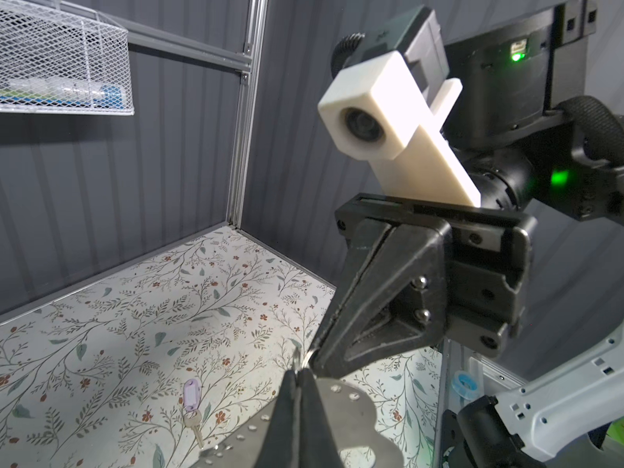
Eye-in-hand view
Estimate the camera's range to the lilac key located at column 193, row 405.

Estimated at 40.6 cm.

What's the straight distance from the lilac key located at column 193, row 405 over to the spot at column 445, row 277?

I get 43.9 cm.

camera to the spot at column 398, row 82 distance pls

It's roughly 9.7 cm from the lens.

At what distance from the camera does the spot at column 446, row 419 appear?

Roughly 50.8 cm.

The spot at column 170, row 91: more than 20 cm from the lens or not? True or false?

true

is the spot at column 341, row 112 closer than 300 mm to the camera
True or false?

true

